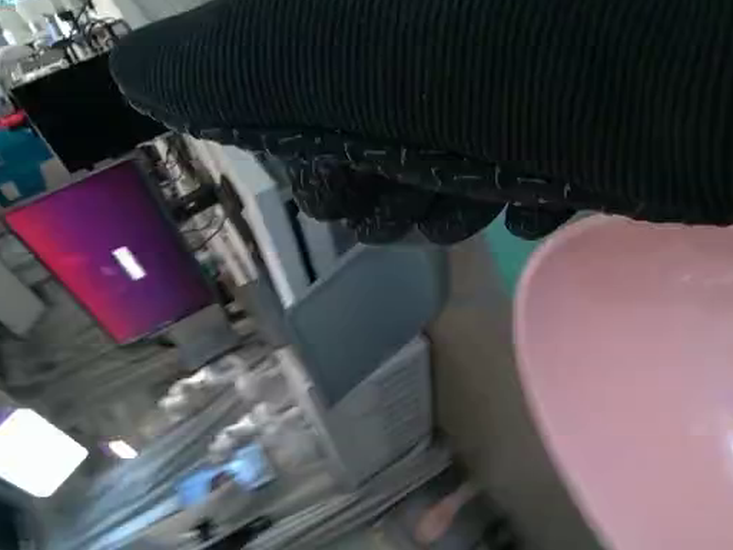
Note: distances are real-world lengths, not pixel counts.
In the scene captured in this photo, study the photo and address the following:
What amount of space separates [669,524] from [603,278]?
0.128 meters

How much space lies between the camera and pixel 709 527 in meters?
0.256

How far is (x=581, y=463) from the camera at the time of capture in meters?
0.275

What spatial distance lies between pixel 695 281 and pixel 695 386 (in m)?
0.061

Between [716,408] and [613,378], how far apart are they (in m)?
0.049

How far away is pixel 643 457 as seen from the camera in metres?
0.271

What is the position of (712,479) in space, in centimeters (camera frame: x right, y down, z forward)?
(16.3, 9.6, 26.2)

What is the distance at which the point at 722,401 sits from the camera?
10.21 inches

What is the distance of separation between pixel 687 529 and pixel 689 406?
0.057 m

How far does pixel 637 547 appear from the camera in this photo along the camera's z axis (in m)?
0.264

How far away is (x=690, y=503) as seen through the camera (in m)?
0.262

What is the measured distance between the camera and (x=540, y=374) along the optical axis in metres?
0.266

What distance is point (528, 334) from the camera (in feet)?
0.833

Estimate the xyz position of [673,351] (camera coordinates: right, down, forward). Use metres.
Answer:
(0.141, 0.035, 0.258)
